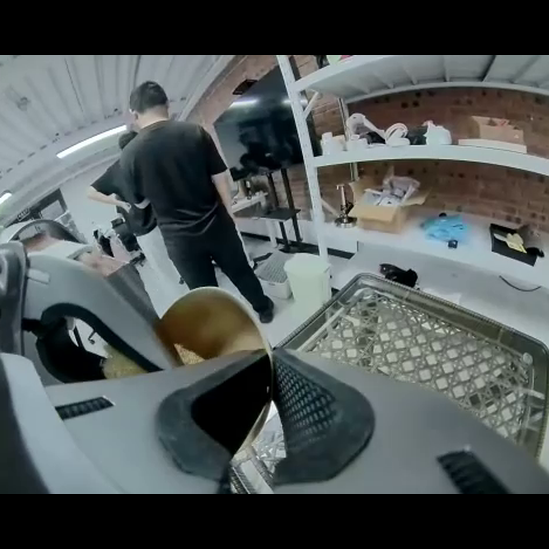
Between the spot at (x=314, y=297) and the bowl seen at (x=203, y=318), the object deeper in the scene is the spot at (x=314, y=297).
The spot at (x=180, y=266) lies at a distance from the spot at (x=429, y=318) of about 1.082 m.
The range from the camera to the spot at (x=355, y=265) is 1.305 m.
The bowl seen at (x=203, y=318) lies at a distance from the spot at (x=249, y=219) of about 2.502 m.
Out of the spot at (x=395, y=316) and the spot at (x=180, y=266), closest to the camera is the spot at (x=395, y=316).
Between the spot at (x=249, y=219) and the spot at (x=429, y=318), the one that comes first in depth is the spot at (x=429, y=318).
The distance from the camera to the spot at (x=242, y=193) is 1.927 m.
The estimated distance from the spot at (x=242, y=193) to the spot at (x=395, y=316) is 1.972 m.
